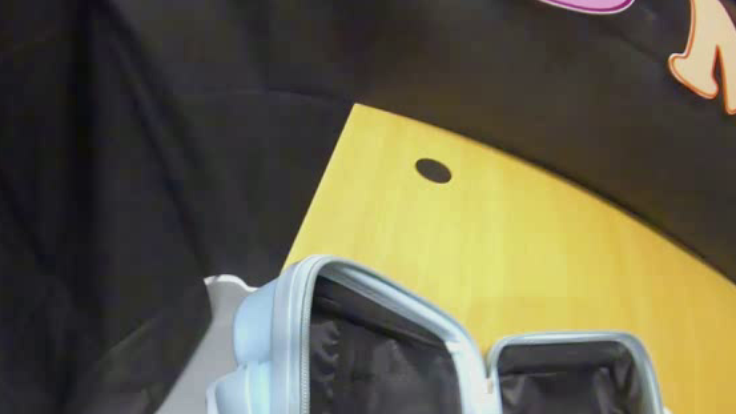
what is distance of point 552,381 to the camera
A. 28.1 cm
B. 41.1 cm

B. 41.1 cm

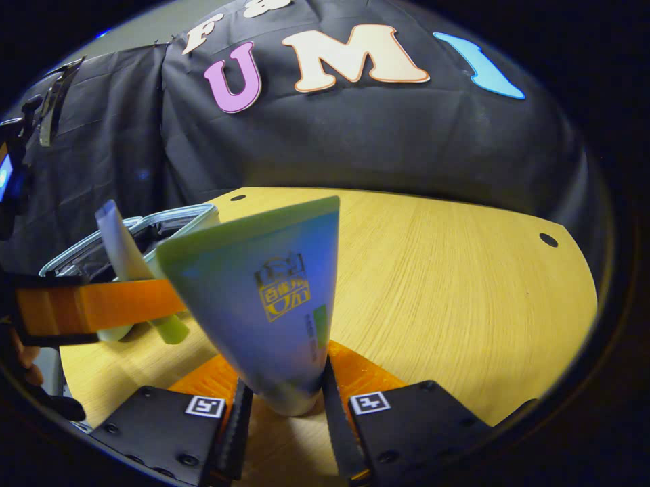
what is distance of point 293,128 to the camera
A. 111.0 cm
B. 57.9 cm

B. 57.9 cm

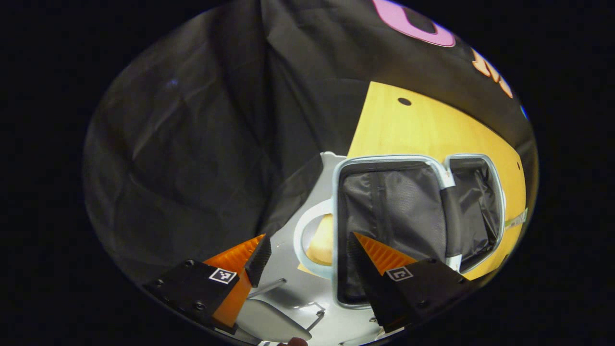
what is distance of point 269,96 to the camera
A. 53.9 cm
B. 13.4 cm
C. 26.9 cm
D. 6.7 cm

A. 53.9 cm

